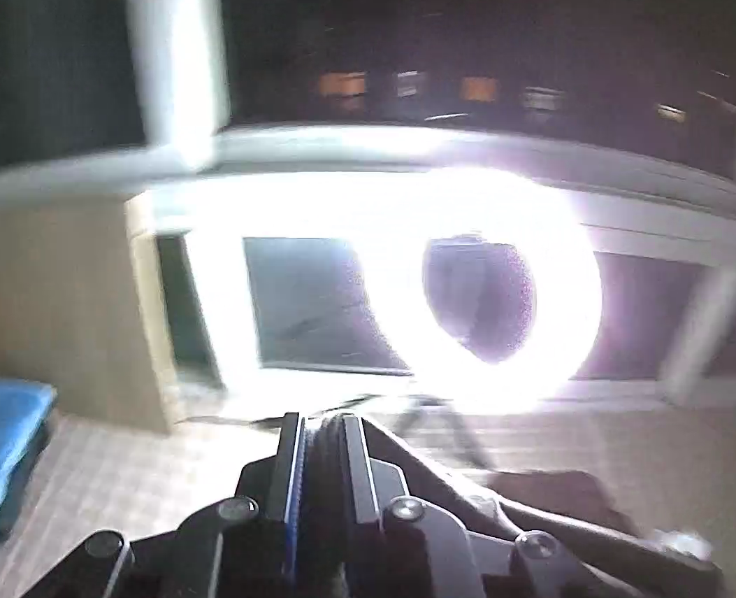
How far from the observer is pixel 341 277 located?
0.597m

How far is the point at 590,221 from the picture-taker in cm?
46.3

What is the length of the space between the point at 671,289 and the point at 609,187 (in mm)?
257

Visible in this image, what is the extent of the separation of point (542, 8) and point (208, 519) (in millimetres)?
563

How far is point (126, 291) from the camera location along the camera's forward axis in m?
0.484

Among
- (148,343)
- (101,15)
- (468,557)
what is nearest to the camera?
(468,557)

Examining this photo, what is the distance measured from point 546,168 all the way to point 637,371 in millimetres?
470

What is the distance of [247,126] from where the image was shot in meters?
0.470

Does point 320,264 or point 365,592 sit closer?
point 365,592

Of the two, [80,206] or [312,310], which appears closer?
[80,206]

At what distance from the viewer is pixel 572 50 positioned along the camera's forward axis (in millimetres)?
420

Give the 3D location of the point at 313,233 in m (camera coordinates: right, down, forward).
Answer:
(-0.061, -0.075, 0.482)

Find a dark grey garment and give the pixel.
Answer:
[323,451]

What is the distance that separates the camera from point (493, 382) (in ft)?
1.409

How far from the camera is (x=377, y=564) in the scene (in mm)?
69

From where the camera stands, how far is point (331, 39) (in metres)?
0.433

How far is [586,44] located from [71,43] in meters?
0.643

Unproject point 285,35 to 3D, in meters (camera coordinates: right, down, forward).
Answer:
(-0.088, -0.311, 0.431)
